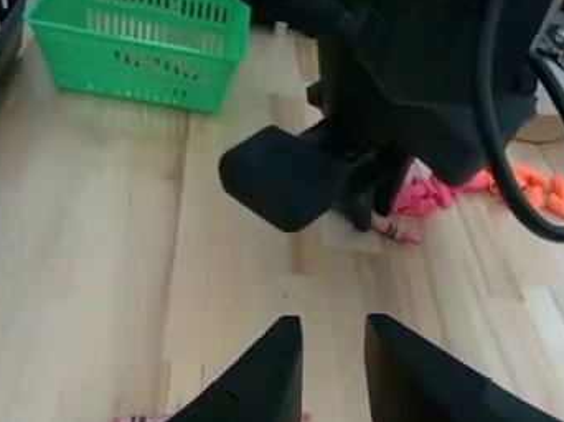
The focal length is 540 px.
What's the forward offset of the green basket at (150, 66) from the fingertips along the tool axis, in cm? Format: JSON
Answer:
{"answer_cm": 31.3}
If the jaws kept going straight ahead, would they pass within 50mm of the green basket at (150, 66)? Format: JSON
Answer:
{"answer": false}
